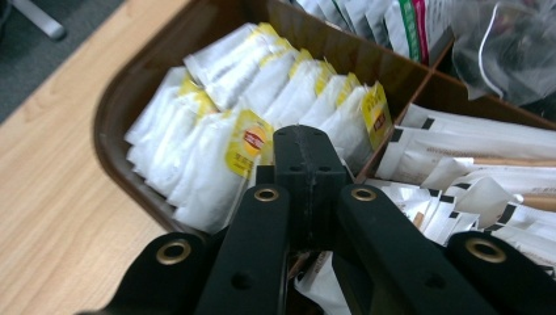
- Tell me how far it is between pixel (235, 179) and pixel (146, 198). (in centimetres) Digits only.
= 4
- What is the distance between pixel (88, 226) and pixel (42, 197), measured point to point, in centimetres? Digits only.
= 5
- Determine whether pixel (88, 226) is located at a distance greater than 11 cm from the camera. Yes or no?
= yes
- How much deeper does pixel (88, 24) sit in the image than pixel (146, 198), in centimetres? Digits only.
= 114
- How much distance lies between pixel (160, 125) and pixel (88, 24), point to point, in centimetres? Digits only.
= 147
